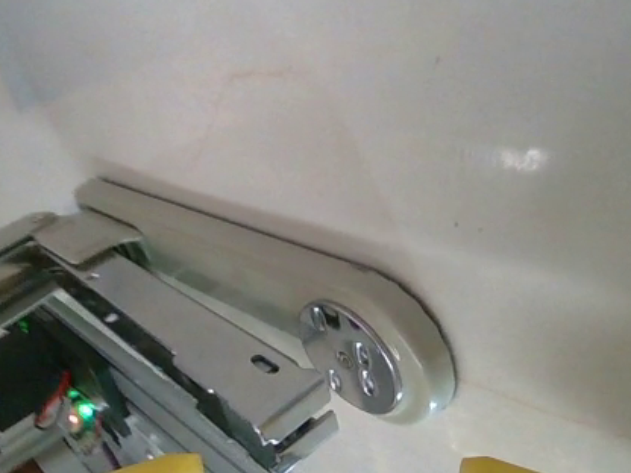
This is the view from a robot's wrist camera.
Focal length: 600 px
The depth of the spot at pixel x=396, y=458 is fifteen centimetres.
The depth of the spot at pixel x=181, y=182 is seventeen centimetres.
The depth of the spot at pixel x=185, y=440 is thirty-two centimetres.
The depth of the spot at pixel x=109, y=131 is nineteen centimetres.
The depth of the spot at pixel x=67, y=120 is twenty-one centimetres.
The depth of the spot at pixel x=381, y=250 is eleven centimetres.
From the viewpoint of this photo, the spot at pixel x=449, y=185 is nine centimetres away.
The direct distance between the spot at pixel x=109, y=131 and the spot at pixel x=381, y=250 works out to eleven centimetres.
